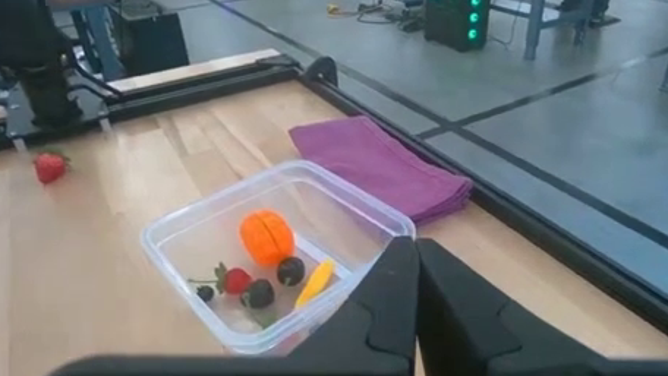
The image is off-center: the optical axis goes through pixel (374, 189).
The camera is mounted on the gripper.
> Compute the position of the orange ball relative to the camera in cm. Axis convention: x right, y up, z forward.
(-9.0, -4.7, 41.1)
